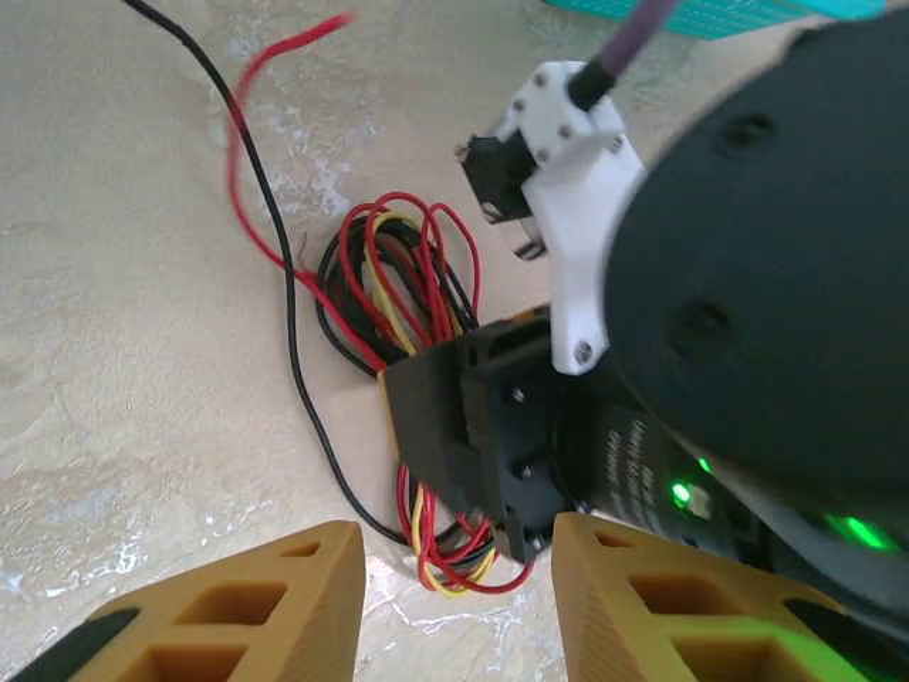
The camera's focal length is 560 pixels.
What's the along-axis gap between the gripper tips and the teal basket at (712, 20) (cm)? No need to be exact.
36 cm
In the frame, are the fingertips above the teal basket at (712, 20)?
no
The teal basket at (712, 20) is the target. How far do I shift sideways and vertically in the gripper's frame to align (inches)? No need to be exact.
right: 7 in / up: 4 in
